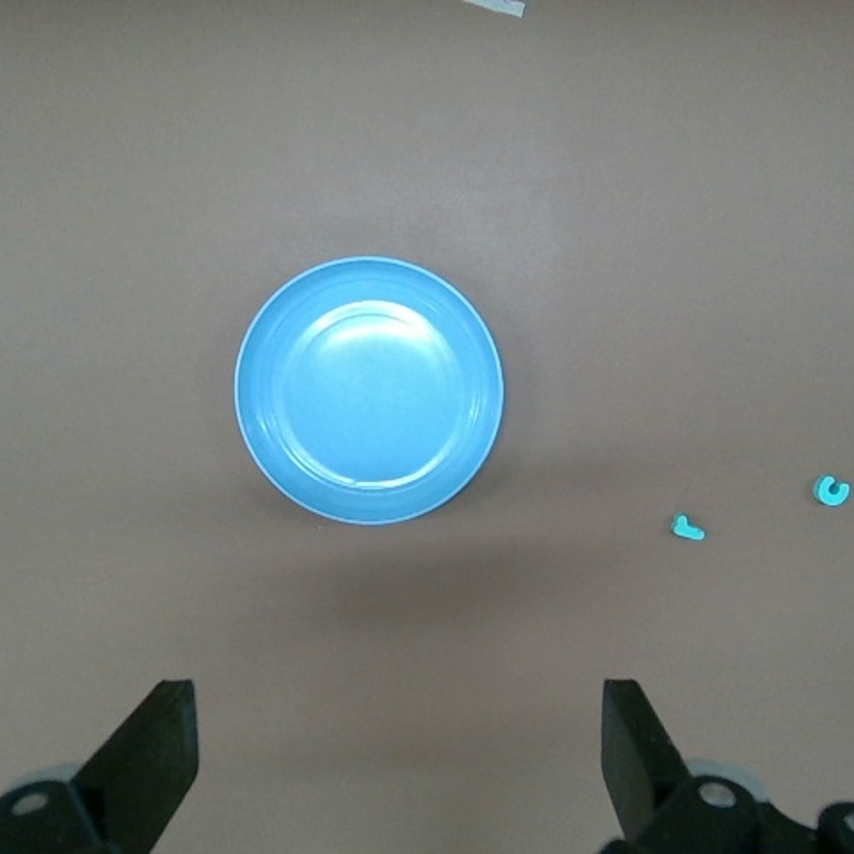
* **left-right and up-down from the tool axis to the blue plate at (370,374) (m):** 0.047 to the left; 0.076 up
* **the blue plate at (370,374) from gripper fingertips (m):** 0.379
